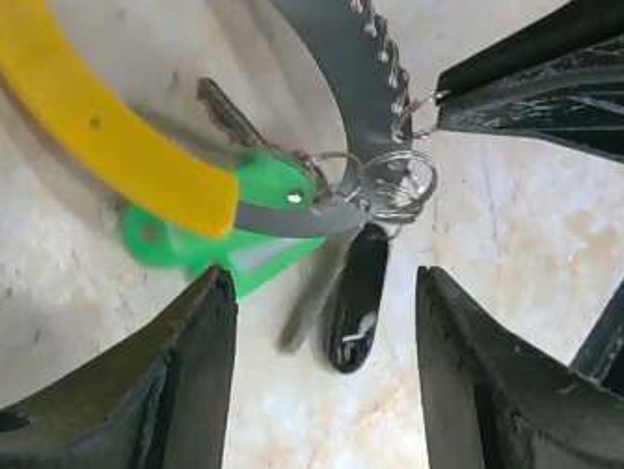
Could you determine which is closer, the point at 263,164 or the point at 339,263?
the point at 263,164

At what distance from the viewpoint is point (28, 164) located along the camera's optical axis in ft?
0.574

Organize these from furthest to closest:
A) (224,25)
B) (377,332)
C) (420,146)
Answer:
(420,146) > (377,332) > (224,25)

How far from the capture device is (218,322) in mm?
129

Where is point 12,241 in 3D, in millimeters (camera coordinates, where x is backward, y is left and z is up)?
(-171, 70, -1)

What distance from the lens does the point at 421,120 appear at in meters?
0.259

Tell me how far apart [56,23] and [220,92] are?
2.14 inches

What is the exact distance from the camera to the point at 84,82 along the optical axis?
17.0 centimetres

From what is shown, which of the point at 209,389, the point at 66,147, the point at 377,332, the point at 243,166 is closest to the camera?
the point at 209,389

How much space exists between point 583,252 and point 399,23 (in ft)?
0.490

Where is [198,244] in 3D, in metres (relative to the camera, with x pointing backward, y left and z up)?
(-0.189, 0.029, -0.002)

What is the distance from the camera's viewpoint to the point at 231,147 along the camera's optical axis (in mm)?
215

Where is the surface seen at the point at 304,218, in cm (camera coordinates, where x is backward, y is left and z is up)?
(-19.2, 0.2, 0.4)

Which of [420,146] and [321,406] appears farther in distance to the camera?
[420,146]

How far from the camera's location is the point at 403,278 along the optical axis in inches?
10.19

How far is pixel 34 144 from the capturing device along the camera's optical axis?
176 millimetres

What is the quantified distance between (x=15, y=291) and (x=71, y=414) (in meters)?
0.101

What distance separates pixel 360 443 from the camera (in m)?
0.237

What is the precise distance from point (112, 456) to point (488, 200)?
25.0 cm

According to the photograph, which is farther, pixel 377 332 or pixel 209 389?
pixel 377 332

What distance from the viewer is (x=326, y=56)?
21.0cm

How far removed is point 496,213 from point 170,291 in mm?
157
